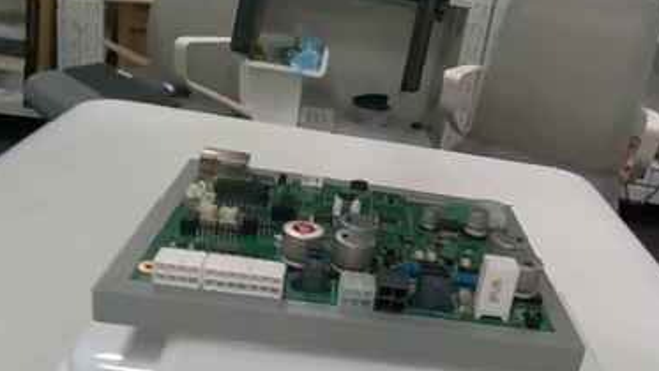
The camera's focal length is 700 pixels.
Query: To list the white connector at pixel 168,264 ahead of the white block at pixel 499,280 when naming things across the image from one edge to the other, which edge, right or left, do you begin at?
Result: left
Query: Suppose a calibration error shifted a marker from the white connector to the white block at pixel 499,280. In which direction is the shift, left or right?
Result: right
